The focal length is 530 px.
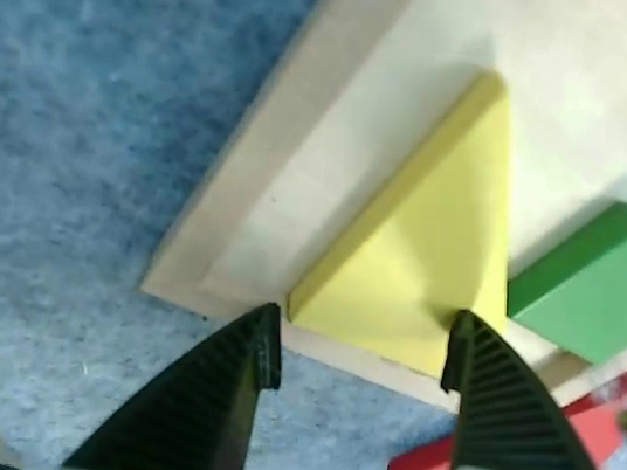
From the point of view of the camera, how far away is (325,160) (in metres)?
0.10

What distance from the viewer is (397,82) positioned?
0.09 meters

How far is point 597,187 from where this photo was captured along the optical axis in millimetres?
106

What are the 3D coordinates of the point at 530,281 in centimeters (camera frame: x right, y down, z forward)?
(4.9, 1.1, 12.0)

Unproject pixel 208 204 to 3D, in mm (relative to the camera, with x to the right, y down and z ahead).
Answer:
(-20, -6, 99)

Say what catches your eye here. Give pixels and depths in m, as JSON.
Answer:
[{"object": "yellow wooden triangle", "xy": [434, 257], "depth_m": 0.112}, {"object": "green wooden block", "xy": [592, 280], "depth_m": 0.114}, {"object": "square pale-wood tray", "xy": [316, 70], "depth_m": 0.085}]

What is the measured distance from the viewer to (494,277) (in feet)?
0.39

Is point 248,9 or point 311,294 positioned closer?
point 248,9

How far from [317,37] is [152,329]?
3.44 inches

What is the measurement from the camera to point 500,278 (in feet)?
0.39

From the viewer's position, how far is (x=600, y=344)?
129mm

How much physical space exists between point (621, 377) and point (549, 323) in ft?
0.12

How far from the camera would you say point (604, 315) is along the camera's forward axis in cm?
12.2

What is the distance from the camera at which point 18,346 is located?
0.14m

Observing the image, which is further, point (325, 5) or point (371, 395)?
point (371, 395)

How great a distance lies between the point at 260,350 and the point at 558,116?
0.242 ft

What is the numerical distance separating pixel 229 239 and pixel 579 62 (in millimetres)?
71

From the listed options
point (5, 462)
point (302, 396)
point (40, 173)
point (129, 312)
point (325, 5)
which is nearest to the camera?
point (325, 5)
